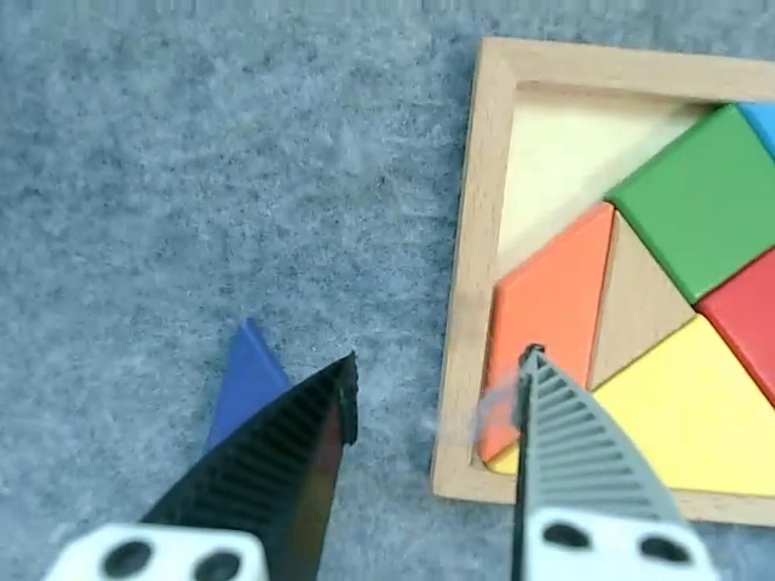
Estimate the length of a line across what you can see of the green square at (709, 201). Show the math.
Physical span ≈ 3.5 cm
Opposite edges: (667, 147), (754, 258)
Span in pixels = √((754 - 667)² + (258 - 147)²) = 141 px
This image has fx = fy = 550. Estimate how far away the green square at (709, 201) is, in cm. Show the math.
Distance from the camera = focal length · physical span / span in pixels = 550 · 3.5 / 141 = 13.7 cm
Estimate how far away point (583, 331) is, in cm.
14.1
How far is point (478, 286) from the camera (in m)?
0.141
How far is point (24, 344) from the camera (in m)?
0.153
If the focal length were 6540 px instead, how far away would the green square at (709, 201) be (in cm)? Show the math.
Distance from the camera = focal length · physical span / span in pixels = 6540 · 3.5 / 141 = 162.3 cm
